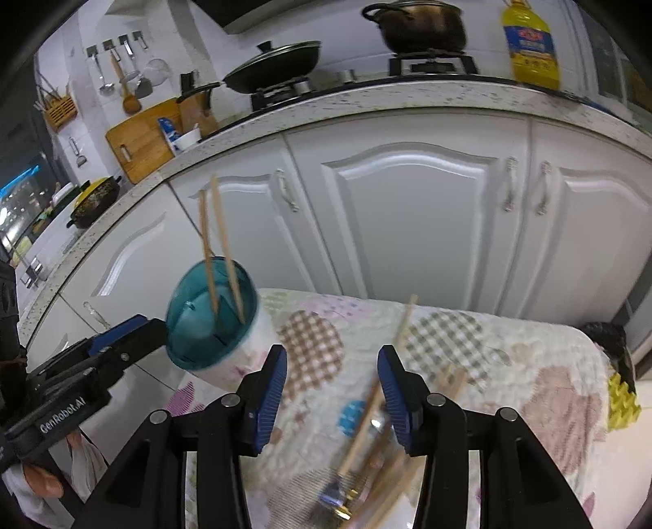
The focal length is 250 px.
Depth estimate for the surface at (x=440, y=139), please. Answer in cm. Digits only. -> 32.1
What depth does the camera see the surface at (x=518, y=294) at in cm? Digits only. -> 48.4
Check the photo: how much farther is the surface at (x=220, y=151) than the surface at (x=273, y=311) in cm? Digits only. -> 7.3
